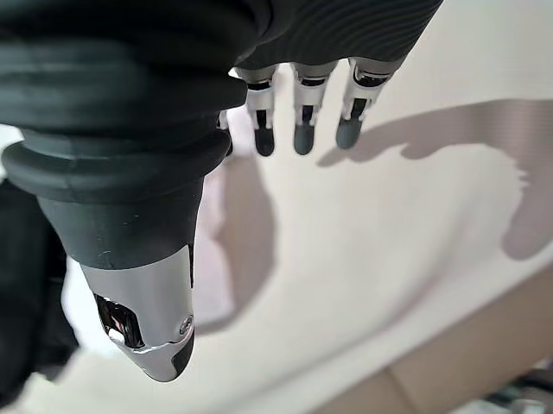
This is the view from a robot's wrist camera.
<question>How far is the spot at (x=144, y=286) from me, looking through this camera?</question>
<answer>Depth: 60 millimeters.</answer>
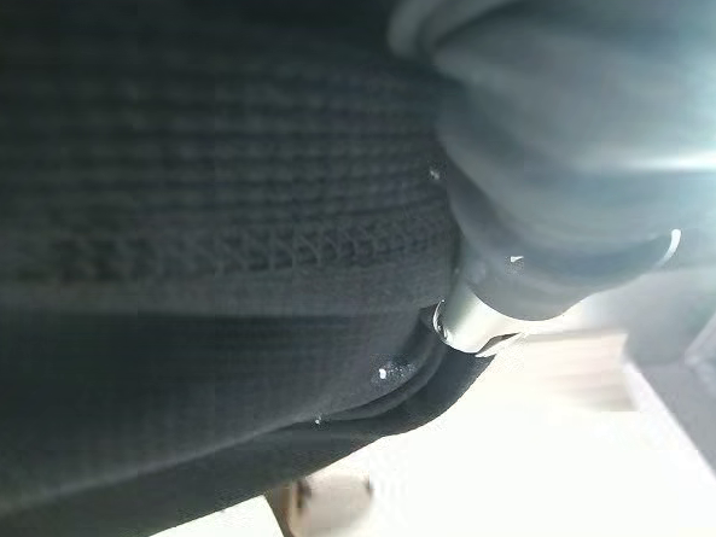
<question>How far is the spot at (x=210, y=155) from me, looking through this camera?</question>
<answer>Depth: 60 millimeters.</answer>
